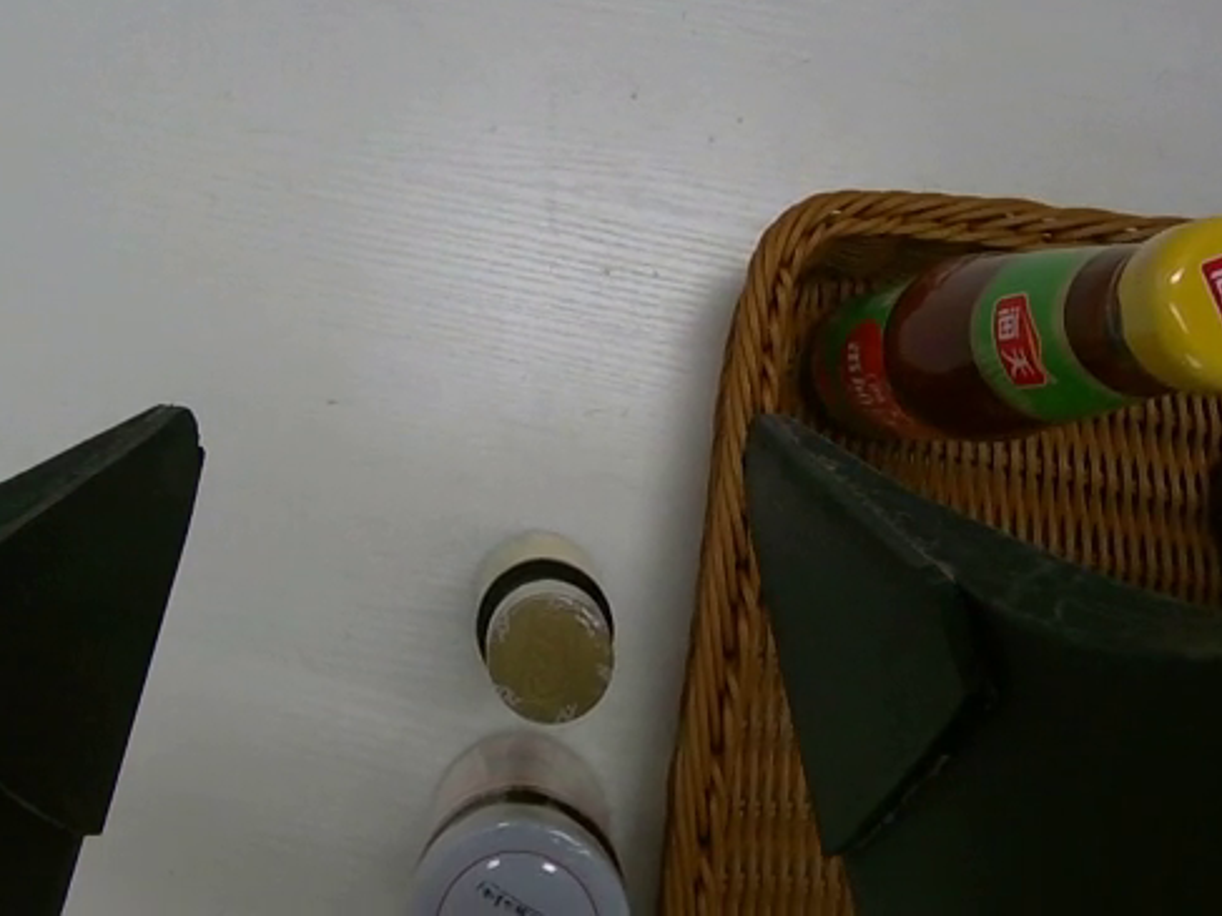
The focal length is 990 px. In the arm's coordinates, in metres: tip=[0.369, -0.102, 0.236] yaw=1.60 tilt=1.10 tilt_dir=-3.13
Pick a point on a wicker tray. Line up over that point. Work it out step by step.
Wicker tray: at (1107, 490)
Going straight down, the gripper lands at: (475, 495)
Error right in the image ≈ 0.232 m
Error up in the image ≈ 0.000 m
Image right, in the arm's axes = (cos(yaw), sin(yaw)) = (cos(1.60), sin(1.60)) = (-0.029, 1.000)
Image up, in the arm's axes = (-sin(yaw), cos(yaw)) = (-1.000, -0.029)
Move = error right × image right + error up × image up = 0.232 × (-0.029, 1.000) + 0.000 × (-1.000, -0.029) = (-0.007, 0.232) m
New position = tip + move = (0.369, -0.102) + (-0.007, 0.232) = (0.362, 0.130) m
Distance to move = √((-0.007)² + 0.232²) = 0.232 m
Lined up to begin with (within 0.02 m)? 0.232 ≥ 0.02, so no
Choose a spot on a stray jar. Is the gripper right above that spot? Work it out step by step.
Stray jar: at (989, 345)
Going straight down, the gripper lands at: (475, 495)
Error right in the image ≈ 0.124 m
Error up in the image ≈ 0.029 m
Image right, in the arm's axes = (cos(yaw), sin(yaw)) = (cos(1.60), sin(1.60)) = (-0.029, 1.000)
Image up, in the arm's axes = (-sin(yaw), cos(yaw)) = (-1.000, -0.029)
Move = error right × image right + error up × image up = 0.124 × (-0.029, 1.000) + 0.029 × (-1.000, -0.029) = (-0.033, 0.123) m
New position = tip + move = (0.369, -0.102) + (-0.033, 0.123) = (0.336, 0.021) m
Distance to move = √((-0.033)² + 0.123²) = 0.127 m
Lined up (within 0.02 m)? 0.127 ≥ 0.02, so no
